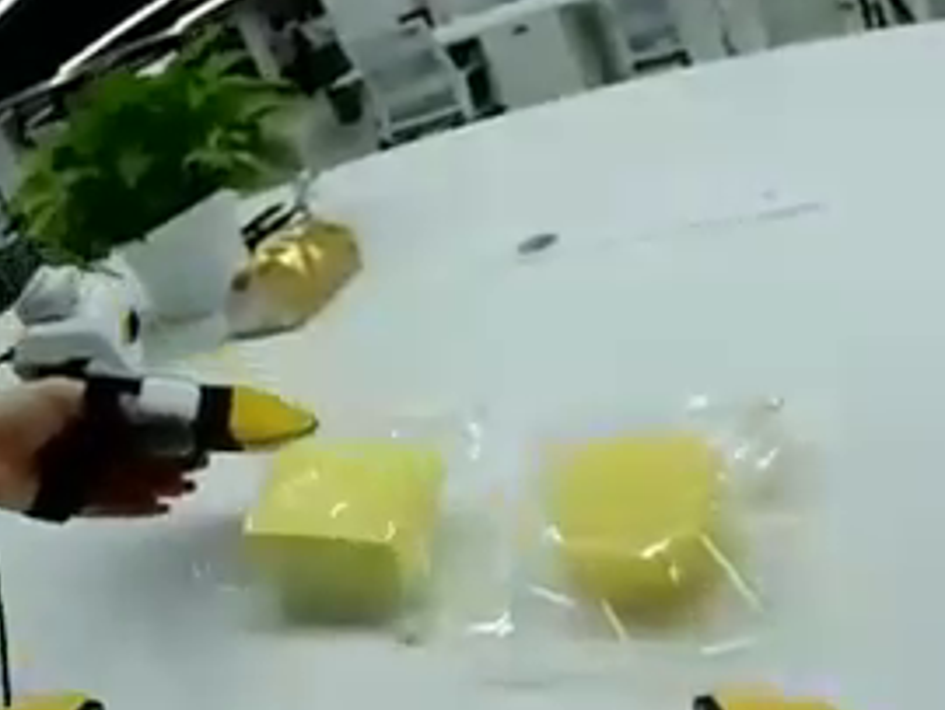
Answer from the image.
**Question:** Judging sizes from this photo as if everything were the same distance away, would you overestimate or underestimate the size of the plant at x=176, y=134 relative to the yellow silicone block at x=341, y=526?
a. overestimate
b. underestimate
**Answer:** b

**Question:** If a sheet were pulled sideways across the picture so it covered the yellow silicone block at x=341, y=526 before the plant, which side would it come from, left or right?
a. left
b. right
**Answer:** b

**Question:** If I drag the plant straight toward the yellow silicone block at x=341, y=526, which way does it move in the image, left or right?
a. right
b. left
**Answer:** a

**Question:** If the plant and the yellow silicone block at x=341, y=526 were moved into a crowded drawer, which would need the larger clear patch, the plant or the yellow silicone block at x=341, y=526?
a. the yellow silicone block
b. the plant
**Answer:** b

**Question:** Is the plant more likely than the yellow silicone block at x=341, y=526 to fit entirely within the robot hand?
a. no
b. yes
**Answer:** a

